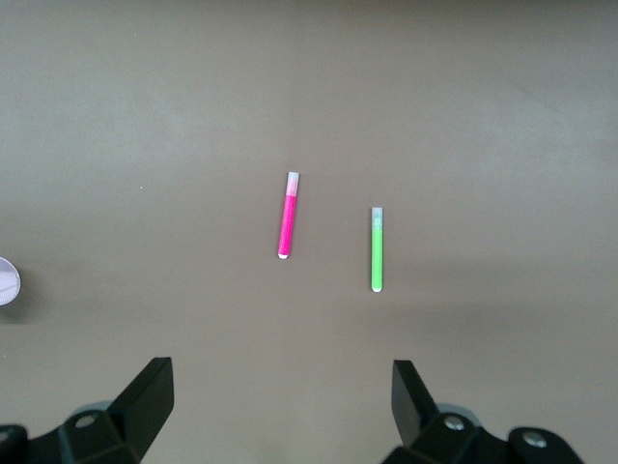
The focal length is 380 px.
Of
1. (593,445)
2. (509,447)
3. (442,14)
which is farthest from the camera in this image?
(593,445)

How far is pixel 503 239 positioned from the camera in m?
0.585

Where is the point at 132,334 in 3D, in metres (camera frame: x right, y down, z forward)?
(-0.291, 0.165, 0.604)

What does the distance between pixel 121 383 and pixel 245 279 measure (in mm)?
276

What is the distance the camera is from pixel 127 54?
547 millimetres

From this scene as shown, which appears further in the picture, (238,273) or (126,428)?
(238,273)

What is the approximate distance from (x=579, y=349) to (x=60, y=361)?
85.6cm

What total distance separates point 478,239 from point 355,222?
19.5cm

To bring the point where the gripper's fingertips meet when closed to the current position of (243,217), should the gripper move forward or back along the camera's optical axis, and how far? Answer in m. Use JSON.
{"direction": "forward", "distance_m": 0.416}

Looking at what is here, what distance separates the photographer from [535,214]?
58.0cm

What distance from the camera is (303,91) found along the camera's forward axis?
555 mm

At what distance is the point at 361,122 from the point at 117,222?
1.337ft

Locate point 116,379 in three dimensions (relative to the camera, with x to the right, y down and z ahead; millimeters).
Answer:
(-324, 242, 615)

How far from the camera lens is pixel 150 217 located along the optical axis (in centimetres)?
57.9

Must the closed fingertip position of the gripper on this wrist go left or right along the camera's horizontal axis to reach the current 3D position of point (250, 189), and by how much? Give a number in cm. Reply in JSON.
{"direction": "left", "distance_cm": 8.2}

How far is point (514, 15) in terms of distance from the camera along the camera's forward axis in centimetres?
54.1

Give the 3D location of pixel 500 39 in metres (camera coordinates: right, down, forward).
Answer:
(0.279, -0.286, 0.546)

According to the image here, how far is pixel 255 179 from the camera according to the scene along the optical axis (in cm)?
57.2

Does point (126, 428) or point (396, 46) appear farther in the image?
point (396, 46)

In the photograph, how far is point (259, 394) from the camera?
619 mm

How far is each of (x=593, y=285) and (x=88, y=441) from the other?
714 mm

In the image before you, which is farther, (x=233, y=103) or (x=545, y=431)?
(x=233, y=103)

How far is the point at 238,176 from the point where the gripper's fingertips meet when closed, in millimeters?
444

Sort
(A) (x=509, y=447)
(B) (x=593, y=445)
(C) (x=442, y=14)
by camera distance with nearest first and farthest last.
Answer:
(A) (x=509, y=447) → (C) (x=442, y=14) → (B) (x=593, y=445)

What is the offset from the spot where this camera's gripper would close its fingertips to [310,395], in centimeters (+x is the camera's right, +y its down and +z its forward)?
(0.9, 21.0, 45.5)

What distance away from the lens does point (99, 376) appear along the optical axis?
614mm

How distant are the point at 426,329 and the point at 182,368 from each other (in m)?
0.405
